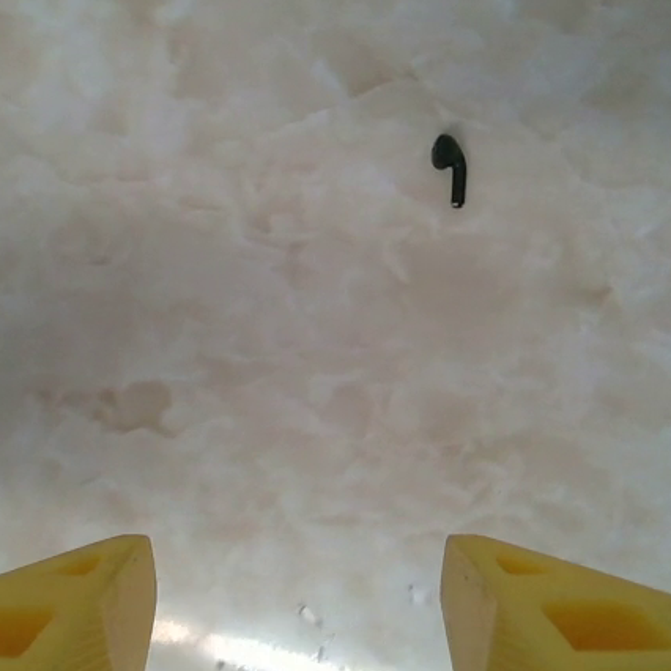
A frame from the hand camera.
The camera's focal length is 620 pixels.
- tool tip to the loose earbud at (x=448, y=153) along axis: 8.4 in
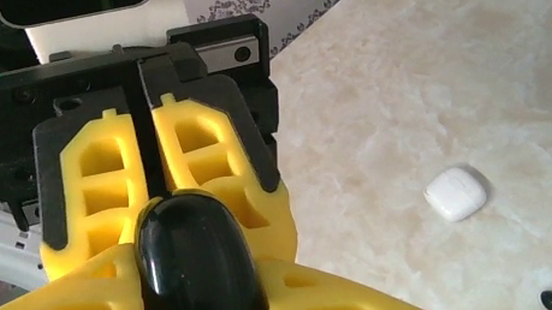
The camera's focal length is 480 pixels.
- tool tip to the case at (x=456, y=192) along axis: 10.8 in
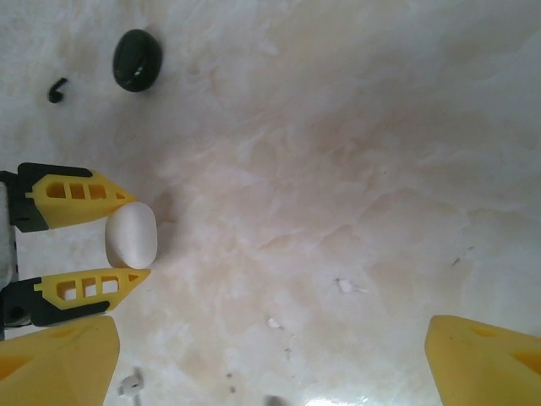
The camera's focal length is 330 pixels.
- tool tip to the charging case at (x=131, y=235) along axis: 4.4 in
